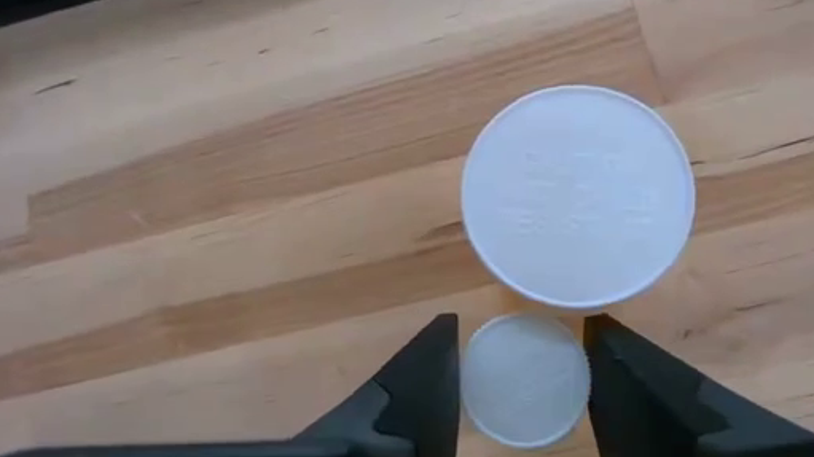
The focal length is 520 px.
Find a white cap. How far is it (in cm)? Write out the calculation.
Location: (575, 180)
Edges: (462, 198), (693, 198)
Span in pixels = 693 - 462 = 231 px
Actual span ≈ 4.5 cm
Depth = focal length × actual span / span in pixels = 520 × 4.5 / 231 = 10.1 cm
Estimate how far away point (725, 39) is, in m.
0.171
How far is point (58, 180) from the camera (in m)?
0.191
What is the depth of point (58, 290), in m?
0.184
